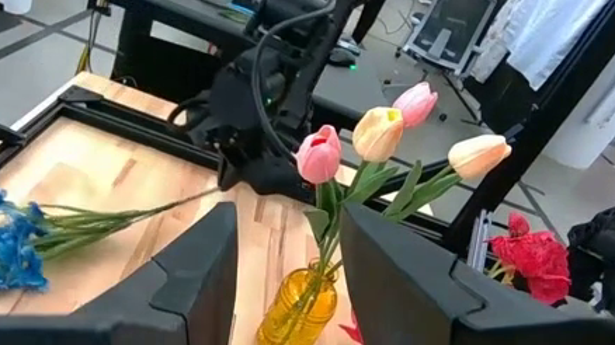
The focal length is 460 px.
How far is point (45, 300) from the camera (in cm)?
48.5
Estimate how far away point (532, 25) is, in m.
3.507
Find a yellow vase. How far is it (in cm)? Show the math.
Position in the image: (294, 321)
Opposite edges: (276, 299), (321, 330)
Apparent span = √((321 − 276)² + (330 − 299)²) = 55 px
Physical span ≈ 5.8 cm
Depth = focal length × physical span / apparent span = 460 × 5.8 / 55 = 48.5 cm
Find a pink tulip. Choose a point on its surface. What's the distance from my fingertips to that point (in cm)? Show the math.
Where the fingertips would meet: at (291, 221), depth ≈ 11.0 cm
Pink tulip: at (319, 153), depth ≈ 31.1 cm
Forward = object depth − fingertip depth = 31.1 − 11.0 = 20.1 cm
Right of the fingertips ≈ 3.7 cm
Down from the fingertips ≈ -1.1 cm
Total distance = √(forward² + right² + down²) = √(20.1² + 3.7² + (-1.1)²) = 20.5 cm
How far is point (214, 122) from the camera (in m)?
0.494
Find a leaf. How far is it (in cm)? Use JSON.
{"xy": [319, 219], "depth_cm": 39.4}
